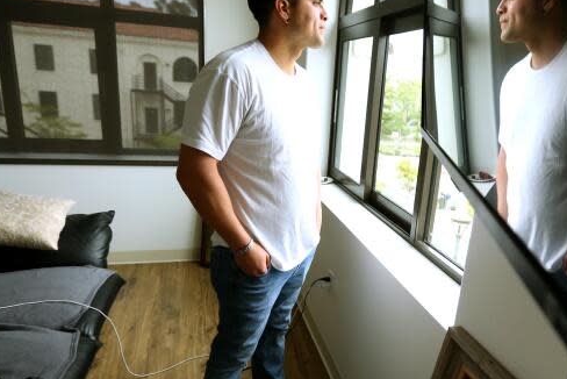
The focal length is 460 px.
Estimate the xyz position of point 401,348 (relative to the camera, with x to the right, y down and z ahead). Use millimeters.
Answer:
(359, 484, 1334)

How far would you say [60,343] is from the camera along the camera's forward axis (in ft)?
5.95

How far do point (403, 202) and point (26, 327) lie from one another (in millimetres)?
1616

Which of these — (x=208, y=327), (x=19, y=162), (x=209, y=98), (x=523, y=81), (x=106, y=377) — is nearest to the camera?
(x=523, y=81)

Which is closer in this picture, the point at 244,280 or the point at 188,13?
the point at 244,280

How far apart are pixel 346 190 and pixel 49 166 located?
1.96 m

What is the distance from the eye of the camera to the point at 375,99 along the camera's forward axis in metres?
2.24

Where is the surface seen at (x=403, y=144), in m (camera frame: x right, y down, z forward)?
(0.53, -0.20, 2.00)

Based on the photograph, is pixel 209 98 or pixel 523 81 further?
pixel 209 98

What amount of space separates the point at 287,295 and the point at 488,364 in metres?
0.90

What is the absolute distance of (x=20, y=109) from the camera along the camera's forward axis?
3249 millimetres

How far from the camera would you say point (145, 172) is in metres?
3.32

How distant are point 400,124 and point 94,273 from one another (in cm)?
169

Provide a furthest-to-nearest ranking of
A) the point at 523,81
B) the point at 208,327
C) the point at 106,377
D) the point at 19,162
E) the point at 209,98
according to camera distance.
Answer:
the point at 19,162, the point at 208,327, the point at 106,377, the point at 209,98, the point at 523,81

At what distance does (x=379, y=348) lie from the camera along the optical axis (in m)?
1.50

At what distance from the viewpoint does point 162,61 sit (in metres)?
3.30

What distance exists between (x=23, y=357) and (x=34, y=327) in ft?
0.76

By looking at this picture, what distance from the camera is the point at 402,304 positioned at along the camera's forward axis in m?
1.35

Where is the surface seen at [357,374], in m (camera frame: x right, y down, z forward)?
(0.28, 0.71, 1.70)

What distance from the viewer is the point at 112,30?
10.5 feet

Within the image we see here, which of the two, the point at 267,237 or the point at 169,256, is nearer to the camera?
the point at 267,237

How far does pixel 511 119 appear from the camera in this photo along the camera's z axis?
0.44 meters

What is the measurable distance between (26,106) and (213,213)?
99.0 inches
